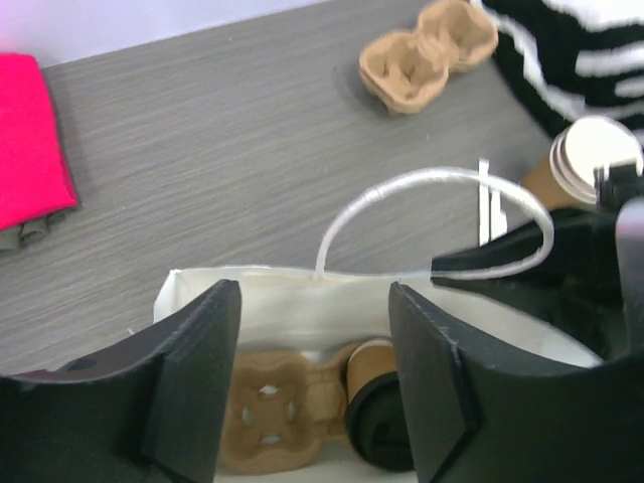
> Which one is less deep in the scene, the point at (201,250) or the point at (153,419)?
The point at (153,419) sits closer.
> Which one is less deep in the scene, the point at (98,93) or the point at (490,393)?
The point at (490,393) sits closer.
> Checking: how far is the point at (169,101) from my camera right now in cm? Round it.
It's 51 centimetres away.
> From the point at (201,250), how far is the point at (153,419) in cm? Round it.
Close to 40 centimetres.
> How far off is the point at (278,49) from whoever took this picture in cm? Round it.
The depth is 56 centimetres.
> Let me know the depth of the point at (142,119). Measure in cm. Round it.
It's 50 centimetres away.
